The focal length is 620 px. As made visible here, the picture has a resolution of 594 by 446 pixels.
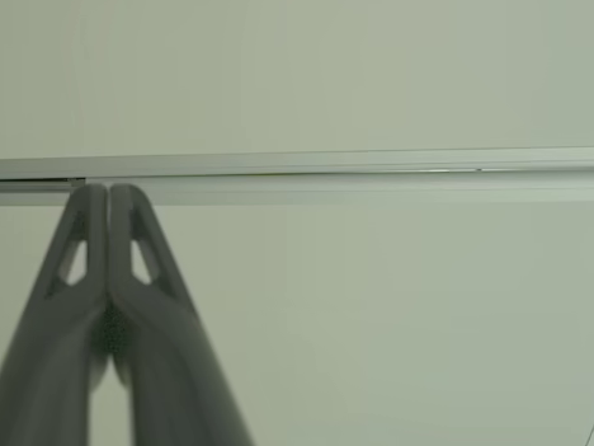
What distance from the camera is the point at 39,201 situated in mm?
711

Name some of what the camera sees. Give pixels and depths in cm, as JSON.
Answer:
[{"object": "metal rail", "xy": [391, 164], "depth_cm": 79.2}]

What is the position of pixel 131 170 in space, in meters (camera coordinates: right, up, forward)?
(-0.189, 0.060, 0.713)

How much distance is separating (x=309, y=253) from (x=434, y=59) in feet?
0.901

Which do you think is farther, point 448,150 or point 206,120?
point 448,150

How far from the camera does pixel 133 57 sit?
65.0cm

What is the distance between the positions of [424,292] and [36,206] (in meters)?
0.514

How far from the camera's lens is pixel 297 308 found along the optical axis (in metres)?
0.870

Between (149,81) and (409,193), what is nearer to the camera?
(149,81)

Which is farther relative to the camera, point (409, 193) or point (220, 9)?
point (409, 193)

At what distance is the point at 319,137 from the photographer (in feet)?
2.473

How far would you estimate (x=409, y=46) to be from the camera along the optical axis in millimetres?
722

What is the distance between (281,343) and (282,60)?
39.7 centimetres

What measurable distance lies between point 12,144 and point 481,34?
1.757 ft

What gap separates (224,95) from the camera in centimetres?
69.8

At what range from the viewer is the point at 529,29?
745 millimetres

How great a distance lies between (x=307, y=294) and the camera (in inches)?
33.97

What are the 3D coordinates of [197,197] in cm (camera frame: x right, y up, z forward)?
(-11.8, 3.1, 75.8)
